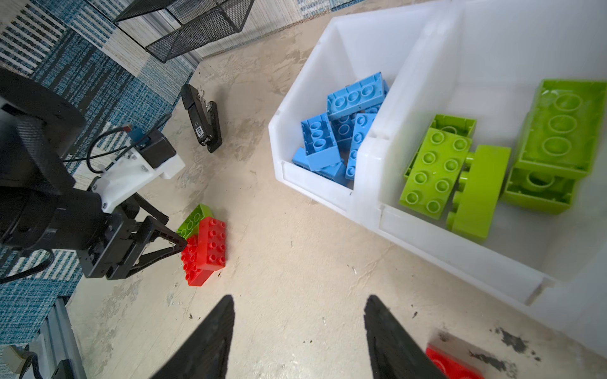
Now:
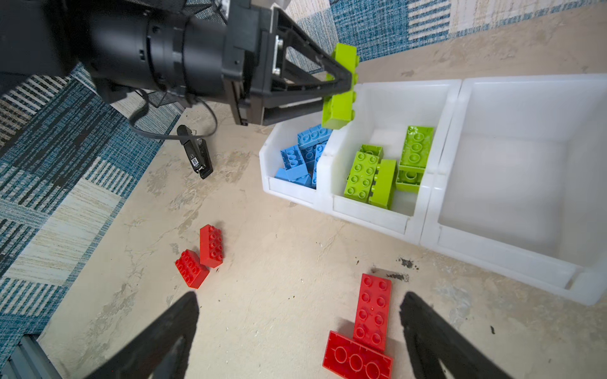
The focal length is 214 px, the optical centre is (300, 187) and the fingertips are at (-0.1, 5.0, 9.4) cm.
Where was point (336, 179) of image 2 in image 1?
[390, 178]
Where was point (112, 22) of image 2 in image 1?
out of view
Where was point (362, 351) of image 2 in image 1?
out of view
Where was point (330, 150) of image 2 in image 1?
[383, 128]
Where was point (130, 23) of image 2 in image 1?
out of view
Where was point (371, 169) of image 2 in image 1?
[455, 162]
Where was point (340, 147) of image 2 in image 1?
[402, 122]
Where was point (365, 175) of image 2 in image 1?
[442, 171]
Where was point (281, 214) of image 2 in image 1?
[299, 213]
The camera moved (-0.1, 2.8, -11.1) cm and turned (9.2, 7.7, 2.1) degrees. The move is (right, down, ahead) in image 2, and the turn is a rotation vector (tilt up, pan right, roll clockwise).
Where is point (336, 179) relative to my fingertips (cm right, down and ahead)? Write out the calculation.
Same point in image 1: (390, 178)
Lens distortion: small
Corrected for the turn = (390, 178) rotated by (-9.2, -7.7, -2.1) degrees = (358, 209)
Disparity in y = 209 - 179 = 30 px
Pixels from centre = 209 - 187 = 22 px
Depth = (focal length * move down - pixels from centre * move ahead) / disparity = (214 * 2.8 - 22 * (-11.1)) / 30 = (599.2 - (-244.2)) / 30 = 843.4 / 30 = 28.1 cm
Right of the camera: about 4.8 cm
Down from the camera: about -0.9 cm
Offset = (right, down, depth) - fingertips = (4.8, -0.9, 28.1) - (-0.1, 5.0, 9.4) = (4.9, -5.9, 18.7) cm
Between the fingers? no
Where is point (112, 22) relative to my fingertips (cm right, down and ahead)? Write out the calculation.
Same point in image 1: out of view, so can't triangulate
Depth by eye: about 14.3 cm
Right of the camera: about -12.6 cm
Down from the camera: about -10.4 cm
Offset = (right, down, depth) - fingertips = (-12.6, -10.4, 14.3) - (-0.1, 5.0, 9.4) = (-12.5, -15.4, 4.9) cm
Between the fingers? no
